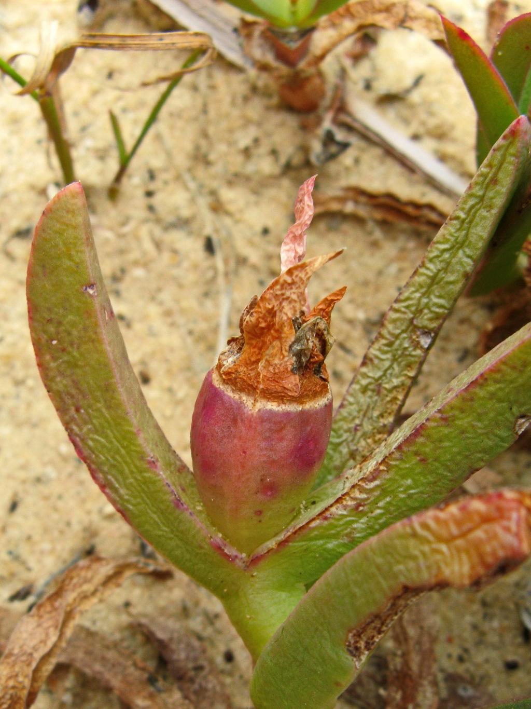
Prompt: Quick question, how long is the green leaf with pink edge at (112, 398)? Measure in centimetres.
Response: My estimate is 5.3cm.

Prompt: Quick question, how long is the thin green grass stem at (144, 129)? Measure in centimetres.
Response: My estimate is 3.1cm.

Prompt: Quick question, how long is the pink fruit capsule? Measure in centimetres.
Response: My estimate is 4.6cm.

